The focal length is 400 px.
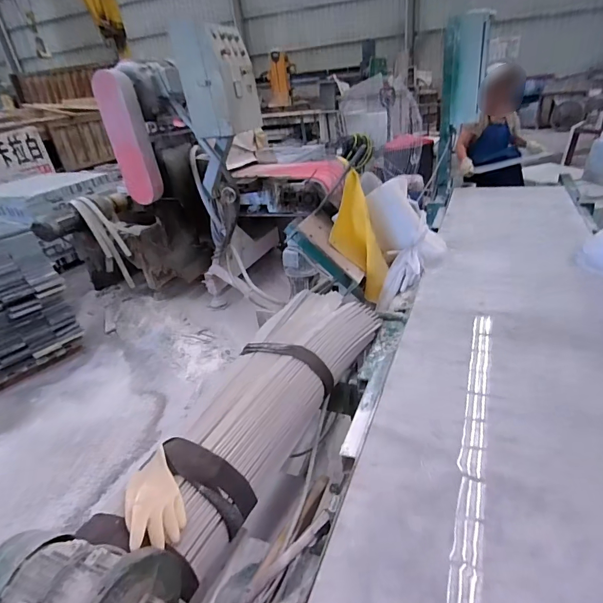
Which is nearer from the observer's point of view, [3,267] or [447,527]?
[447,527]

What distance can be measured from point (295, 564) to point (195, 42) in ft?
7.474

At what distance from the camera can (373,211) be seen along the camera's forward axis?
143.7 centimetres

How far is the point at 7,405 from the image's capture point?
2287mm

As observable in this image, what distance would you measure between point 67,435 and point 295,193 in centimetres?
198.1

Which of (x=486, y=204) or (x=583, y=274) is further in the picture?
(x=486, y=204)

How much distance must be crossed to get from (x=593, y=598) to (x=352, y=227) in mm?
1191

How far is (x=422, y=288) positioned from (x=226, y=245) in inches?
72.15

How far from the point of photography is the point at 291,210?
2867 mm

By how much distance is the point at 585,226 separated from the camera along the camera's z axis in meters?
1.652

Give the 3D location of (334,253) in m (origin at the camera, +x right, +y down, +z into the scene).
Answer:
(0.125, -0.172, 1.457)

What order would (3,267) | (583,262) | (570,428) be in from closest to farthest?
(570,428) → (583,262) → (3,267)

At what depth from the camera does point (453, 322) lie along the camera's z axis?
3.682ft

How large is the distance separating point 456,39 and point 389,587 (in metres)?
2.282

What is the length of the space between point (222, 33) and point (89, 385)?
208.8cm

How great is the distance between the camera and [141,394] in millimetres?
2283

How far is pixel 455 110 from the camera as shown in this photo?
2180mm

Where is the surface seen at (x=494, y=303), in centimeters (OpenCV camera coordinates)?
(61.8, 0.8, 123.4)

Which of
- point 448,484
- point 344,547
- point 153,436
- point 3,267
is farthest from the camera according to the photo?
point 3,267

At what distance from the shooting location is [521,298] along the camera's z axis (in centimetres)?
125.2

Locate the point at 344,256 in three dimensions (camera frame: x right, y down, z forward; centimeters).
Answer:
(16.4, -16.1, 146.5)

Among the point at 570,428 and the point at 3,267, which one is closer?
the point at 570,428

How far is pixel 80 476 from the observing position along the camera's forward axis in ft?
5.895
